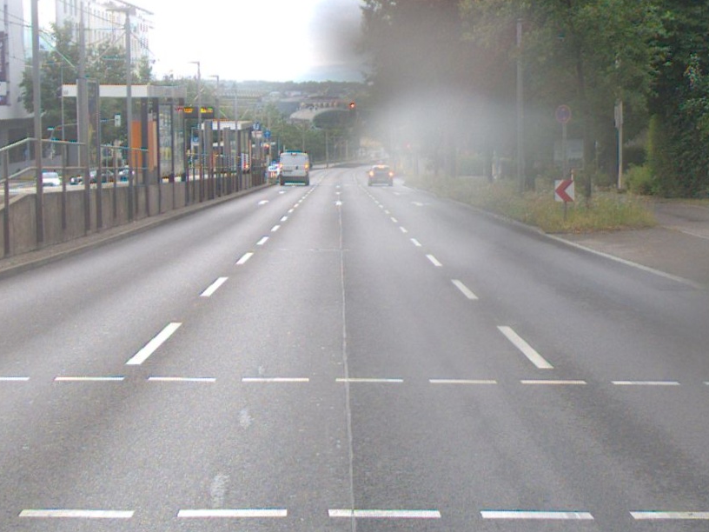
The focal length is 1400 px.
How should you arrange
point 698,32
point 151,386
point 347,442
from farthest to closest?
point 698,32 > point 151,386 > point 347,442

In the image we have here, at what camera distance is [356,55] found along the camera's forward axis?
78235 millimetres

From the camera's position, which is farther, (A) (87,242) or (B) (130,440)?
(A) (87,242)

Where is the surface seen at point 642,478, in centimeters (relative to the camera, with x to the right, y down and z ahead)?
(148, 104, 725)

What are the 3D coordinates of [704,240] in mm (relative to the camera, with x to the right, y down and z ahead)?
(7505, -518, 30086)

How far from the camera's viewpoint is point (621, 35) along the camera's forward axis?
119 ft

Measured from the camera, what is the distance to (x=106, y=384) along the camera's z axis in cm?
1018

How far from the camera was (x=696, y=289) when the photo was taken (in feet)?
62.3

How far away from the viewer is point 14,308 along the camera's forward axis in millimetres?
15460

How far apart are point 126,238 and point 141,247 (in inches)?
106

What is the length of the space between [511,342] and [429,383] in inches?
101

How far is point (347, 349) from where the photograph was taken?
12259mm

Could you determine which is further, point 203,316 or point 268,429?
point 203,316

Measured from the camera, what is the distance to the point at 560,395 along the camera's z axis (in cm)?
993

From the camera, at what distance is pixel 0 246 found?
21.6 m

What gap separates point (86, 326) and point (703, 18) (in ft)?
125

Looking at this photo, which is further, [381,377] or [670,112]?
[670,112]

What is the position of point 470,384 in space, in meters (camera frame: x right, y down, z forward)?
(0.85, 0.82, 10.36)

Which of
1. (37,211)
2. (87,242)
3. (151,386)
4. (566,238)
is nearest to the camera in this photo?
(151,386)

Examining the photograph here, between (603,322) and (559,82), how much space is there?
22.3 meters

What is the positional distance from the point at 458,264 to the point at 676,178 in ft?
99.3

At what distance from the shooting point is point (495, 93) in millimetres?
46891

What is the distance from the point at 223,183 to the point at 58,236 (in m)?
37.7
